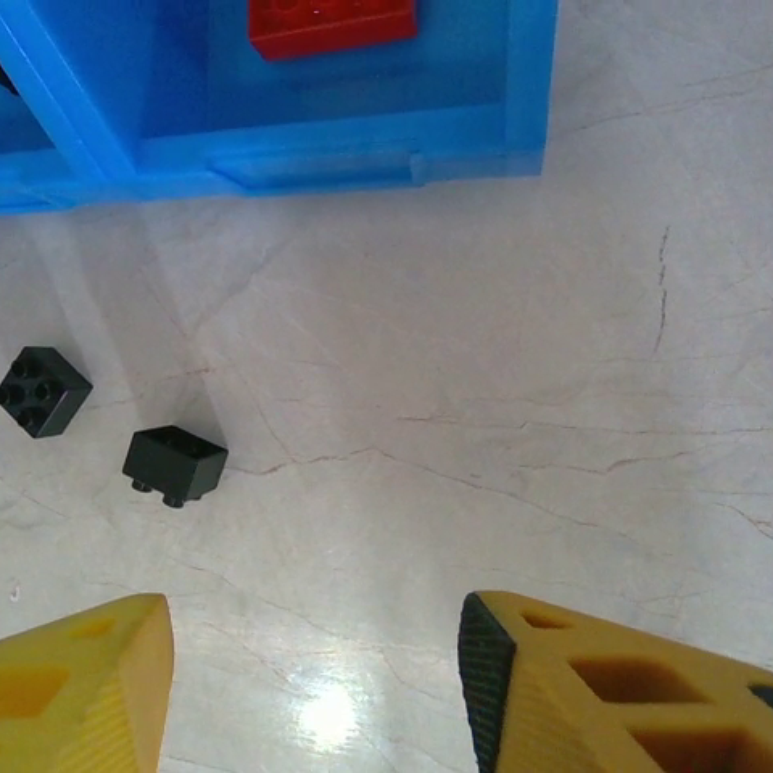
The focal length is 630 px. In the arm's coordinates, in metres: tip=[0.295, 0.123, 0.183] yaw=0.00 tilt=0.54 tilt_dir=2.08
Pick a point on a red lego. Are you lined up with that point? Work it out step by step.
Red lego: at (287, 28)
Spot straight below the gripper: (433, 475)
Gap right in the image ≈ -0.050 m
Gap up in the image ≈ 0.176 m
Image right, in the arm's axes = (cos(yaw), sin(yaw)) = (cos(0.00), sin(0.00)) = (1.000, 0.000)
Image up, in the arm's axes = (-sin(yaw), cos(yaw)) = (0.000, 1.000)
Move = gap right * image right + gap up * image up = -0.050 * (1.000, 0.000) + 0.176 * (0.000, 1.000) = (-0.050, 0.176) m
Goal = tip + move = (0.295, 0.123) + (-0.050, 0.176) = (0.245, 0.299) m
Length of the move = sqrt((-0.050)^2 + 0.176^2) = 0.183 m
Lined up (within 0.02 m)? 0.183 >= 0.02, so no
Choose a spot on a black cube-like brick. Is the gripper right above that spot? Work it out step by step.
Black cube-like brick: at (44, 390)
Spot straight below the gripper: (433, 475)
Gap right in the image ≈ -0.174 m
Gap up in the image ≈ 0.037 m
Image right, in the arm's axes = (cos(yaw), sin(yaw)) = (cos(0.00), sin(0.00)) = (1.000, 0.000)
Image up, in the arm's axes = (-sin(yaw), cos(yaw)) = (0.000, 1.000)
Move = gap right * image right + gap up * image up = -0.174 * (1.000, 0.000) + 0.037 * (0.000, 1.000) = (-0.174, 0.037) m
Goal = tip + move = (0.295, 0.123) + (-0.174, 0.037) = (0.121, 0.160) m
Length of the move = sqrt((-0.174)^2 + 0.037^2) = 0.178 m
Lined up (within 0.02 m)? 0.178 >= 0.02, so no
